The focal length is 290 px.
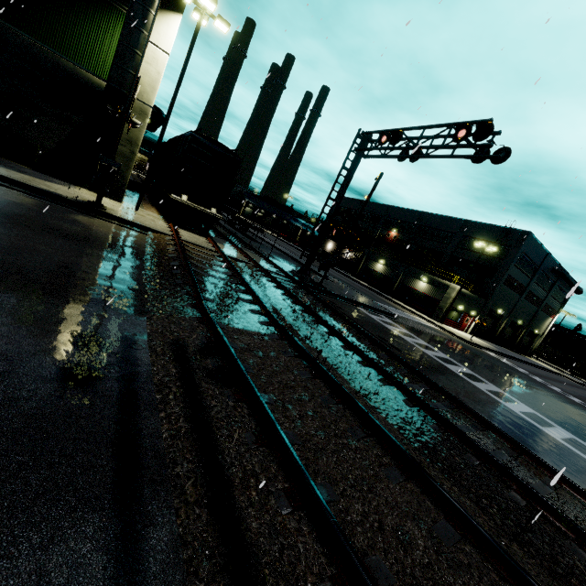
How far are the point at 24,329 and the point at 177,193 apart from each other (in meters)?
14.0

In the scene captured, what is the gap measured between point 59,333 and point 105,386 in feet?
4.16

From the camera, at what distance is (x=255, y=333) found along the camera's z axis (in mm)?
7004

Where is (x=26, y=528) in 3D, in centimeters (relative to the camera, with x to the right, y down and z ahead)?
(-187, 165, 206)

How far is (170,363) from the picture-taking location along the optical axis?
4.53 metres

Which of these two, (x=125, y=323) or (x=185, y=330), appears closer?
(x=125, y=323)

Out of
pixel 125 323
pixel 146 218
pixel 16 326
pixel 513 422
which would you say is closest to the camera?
pixel 16 326

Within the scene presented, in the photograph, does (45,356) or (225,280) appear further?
(225,280)

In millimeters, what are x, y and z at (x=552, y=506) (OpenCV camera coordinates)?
(4194, 3455, 4734)

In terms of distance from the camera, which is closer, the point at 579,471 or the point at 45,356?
the point at 45,356

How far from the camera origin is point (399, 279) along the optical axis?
41188 mm

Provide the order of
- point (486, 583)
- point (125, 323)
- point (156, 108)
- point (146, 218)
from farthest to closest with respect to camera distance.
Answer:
point (156, 108)
point (146, 218)
point (125, 323)
point (486, 583)

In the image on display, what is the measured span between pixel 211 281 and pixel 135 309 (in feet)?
12.5

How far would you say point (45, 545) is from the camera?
2.02 metres

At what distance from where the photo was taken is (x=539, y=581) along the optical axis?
348 centimetres

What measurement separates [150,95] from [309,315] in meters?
13.2

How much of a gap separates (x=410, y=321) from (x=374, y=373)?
19081 mm

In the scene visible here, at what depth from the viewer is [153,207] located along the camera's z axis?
65.3 ft

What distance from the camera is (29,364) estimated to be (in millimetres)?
3393

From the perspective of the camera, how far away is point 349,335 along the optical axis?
10570 mm

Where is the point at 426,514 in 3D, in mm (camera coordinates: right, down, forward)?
(1670, 2773, 3674)

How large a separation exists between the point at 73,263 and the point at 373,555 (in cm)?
746

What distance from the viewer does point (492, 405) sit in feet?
35.7
